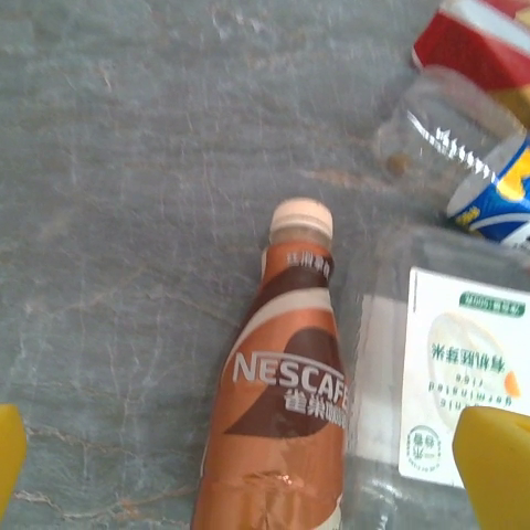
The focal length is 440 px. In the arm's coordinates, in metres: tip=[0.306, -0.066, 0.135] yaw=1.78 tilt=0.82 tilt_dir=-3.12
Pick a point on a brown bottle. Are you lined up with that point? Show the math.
Brown bottle: pixel (274, 453)
Spot straight below the gripper: (192, 424)
Gap right in the picture ≈ 0.025 m
Gap up in the picture ≈ -0.009 m
Picture right, in the arm's axes = (cos(yaw), sin(yaw)) = (cos(1.78), sin(1.78)) = (-0.208, 0.978)
Picture up, in the arm's axes = (-sin(yaw), cos(yaw)) = (-0.978, -0.208)
Move = gap right * picture right + gap up * picture up = 0.025 * (-0.208, 0.978) + (-0.009) * (-0.978, -0.208) = (0.004, 0.026) m
Target = tip + move = (0.306, -0.066) + (0.004, 0.026) = (0.310, -0.040) m
Distance to move = sqrt(0.004^2 + 0.026^2) = 0.026 m
Lined up (within 0.02 m)? 0.026 >= 0.02, so no
